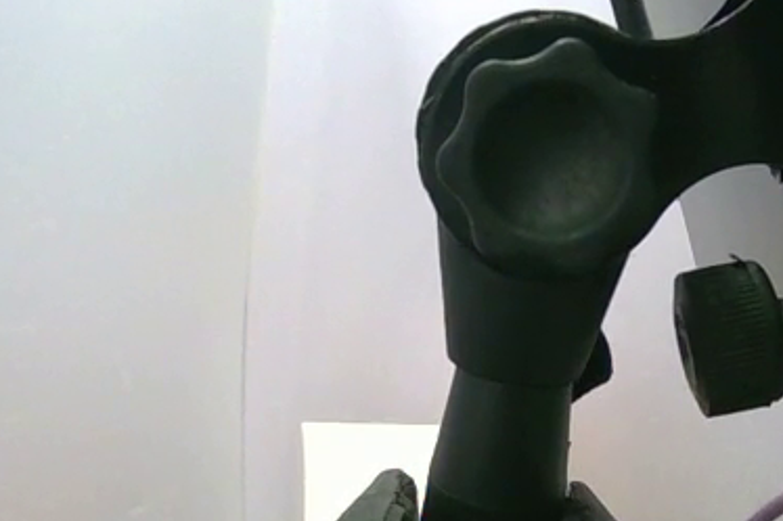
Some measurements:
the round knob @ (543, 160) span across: 2.7 cm
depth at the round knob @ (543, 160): 11.4 cm
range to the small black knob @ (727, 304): 14.7 cm
